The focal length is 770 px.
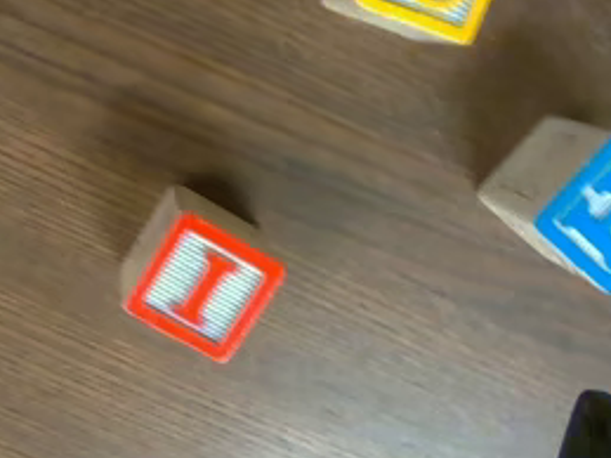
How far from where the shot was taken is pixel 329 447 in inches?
9.57

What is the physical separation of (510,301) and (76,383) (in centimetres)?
12.9

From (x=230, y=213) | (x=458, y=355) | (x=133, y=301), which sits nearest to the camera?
(x=133, y=301)

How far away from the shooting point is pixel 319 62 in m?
0.21

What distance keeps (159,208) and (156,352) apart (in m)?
0.04

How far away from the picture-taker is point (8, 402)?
0.708 ft

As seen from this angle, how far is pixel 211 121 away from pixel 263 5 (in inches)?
1.32

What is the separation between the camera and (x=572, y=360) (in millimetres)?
253

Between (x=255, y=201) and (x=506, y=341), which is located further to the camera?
(x=506, y=341)

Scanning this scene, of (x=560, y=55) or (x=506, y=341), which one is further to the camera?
(x=506, y=341)

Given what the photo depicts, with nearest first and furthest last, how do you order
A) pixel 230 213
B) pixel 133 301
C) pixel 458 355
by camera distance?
pixel 133 301 < pixel 230 213 < pixel 458 355

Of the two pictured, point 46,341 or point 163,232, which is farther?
point 46,341

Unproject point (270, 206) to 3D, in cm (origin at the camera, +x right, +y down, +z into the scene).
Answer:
(-1.1, -0.6, 21.8)

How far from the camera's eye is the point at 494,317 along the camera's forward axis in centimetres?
24.3

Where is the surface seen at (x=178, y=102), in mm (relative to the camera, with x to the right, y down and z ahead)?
(-34, -34, 204)

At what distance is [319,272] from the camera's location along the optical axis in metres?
0.23

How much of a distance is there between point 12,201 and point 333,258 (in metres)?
0.09

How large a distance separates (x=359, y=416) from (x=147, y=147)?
0.10m

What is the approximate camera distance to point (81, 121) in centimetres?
19.9

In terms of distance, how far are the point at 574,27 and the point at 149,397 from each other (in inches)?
6.19

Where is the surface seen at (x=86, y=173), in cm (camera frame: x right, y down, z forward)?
(-6.0, -1.5, 20.3)

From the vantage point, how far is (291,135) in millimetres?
214

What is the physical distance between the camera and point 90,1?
0.19 meters
